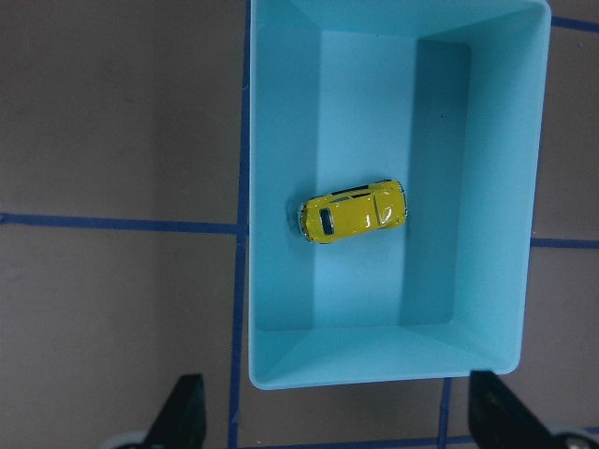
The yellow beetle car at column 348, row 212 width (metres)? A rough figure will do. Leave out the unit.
0.04
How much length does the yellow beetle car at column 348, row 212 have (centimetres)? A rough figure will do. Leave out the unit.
10
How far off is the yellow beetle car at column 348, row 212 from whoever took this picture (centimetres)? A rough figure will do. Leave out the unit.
41
